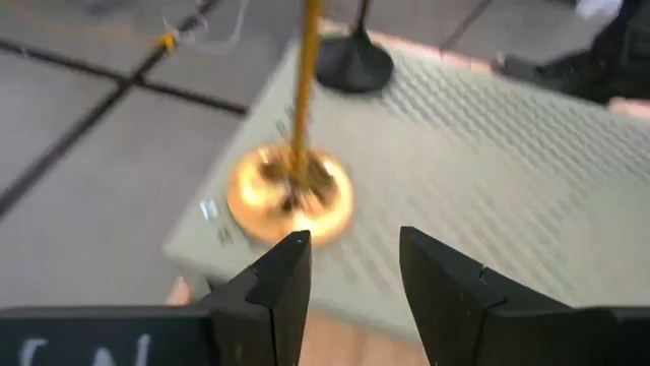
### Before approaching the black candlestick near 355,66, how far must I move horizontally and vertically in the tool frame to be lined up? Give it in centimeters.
right by 0.9 cm and up by 5.5 cm

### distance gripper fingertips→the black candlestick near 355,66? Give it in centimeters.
around 16.3 cm

